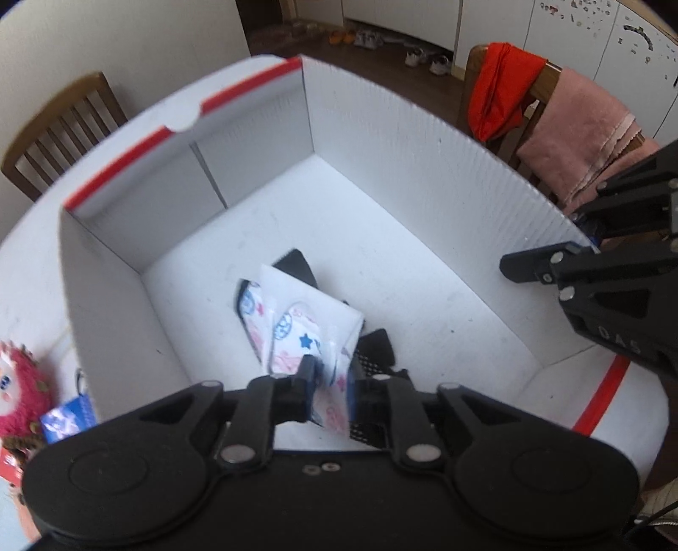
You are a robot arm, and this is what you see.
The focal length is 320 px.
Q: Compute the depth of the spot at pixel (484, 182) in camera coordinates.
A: 5.9 inches from the camera.
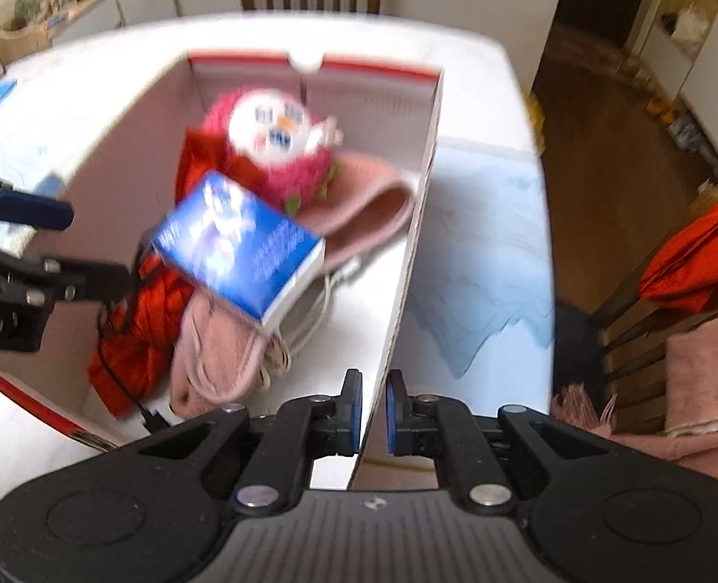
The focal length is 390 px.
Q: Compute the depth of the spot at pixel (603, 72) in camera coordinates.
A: 73.6 inches from the camera.
